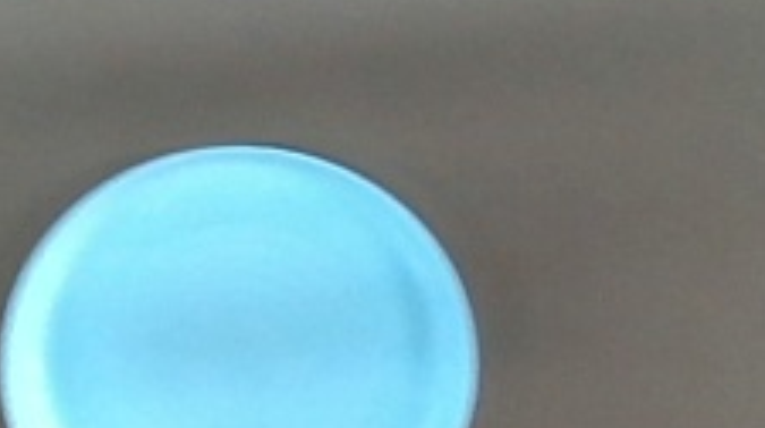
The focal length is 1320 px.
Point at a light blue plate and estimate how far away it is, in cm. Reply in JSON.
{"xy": [239, 341], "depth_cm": 53.1}
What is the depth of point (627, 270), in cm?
53.3
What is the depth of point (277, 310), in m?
0.528
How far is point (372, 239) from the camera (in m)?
0.518
